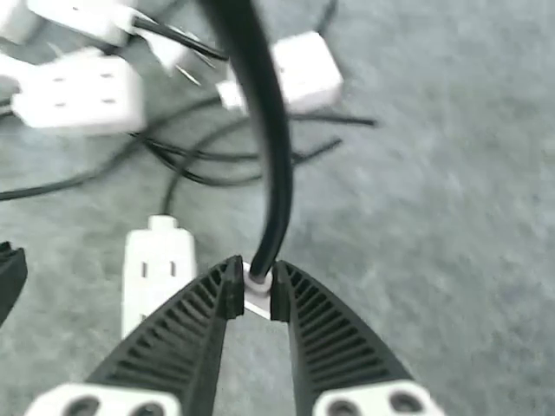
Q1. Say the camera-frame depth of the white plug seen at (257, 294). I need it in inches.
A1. 5 in

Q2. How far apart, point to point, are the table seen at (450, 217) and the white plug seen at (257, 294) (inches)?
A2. 4 in

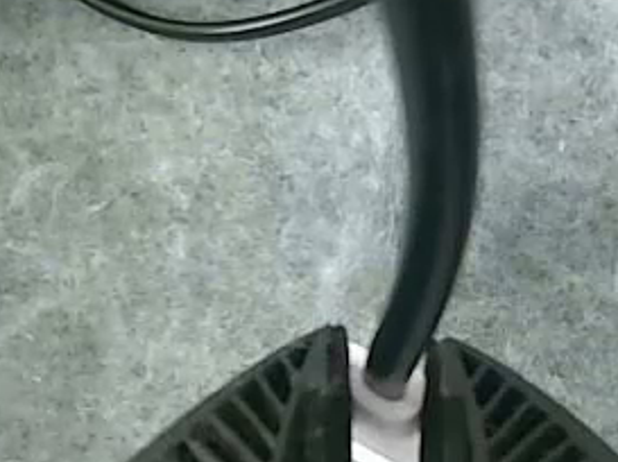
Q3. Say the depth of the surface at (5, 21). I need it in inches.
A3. 8 in

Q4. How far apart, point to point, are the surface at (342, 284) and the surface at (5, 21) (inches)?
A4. 3 in

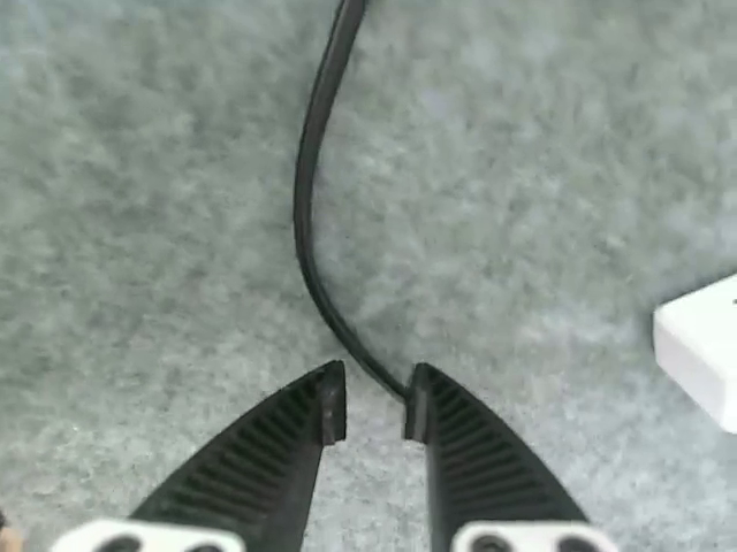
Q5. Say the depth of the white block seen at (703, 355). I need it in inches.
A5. 5 in

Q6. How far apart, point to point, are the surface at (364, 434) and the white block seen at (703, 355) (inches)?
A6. 3 in

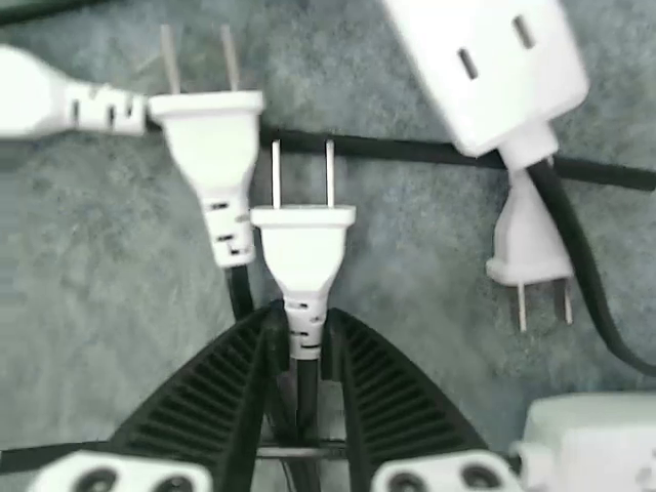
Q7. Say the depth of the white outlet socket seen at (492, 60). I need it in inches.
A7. 4 in

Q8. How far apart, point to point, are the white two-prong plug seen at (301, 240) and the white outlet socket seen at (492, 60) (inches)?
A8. 2 in

